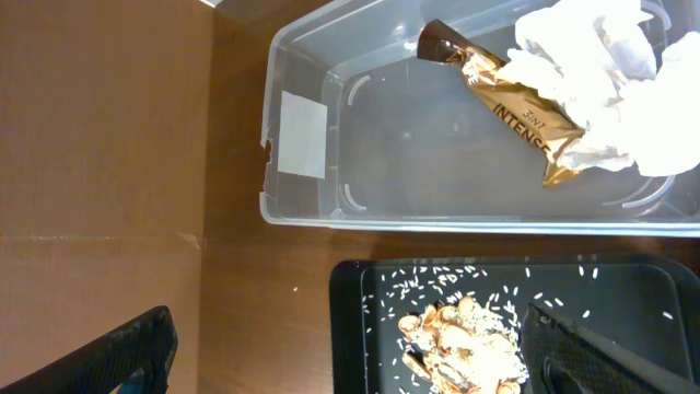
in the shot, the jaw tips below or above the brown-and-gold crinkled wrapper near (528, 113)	below
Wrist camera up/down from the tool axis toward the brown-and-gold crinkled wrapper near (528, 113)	up
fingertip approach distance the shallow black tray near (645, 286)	112 millimeters
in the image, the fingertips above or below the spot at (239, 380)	above
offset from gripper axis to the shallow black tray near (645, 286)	195 millimeters right and 82 millimeters down
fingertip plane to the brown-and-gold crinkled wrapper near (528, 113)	188 millimeters
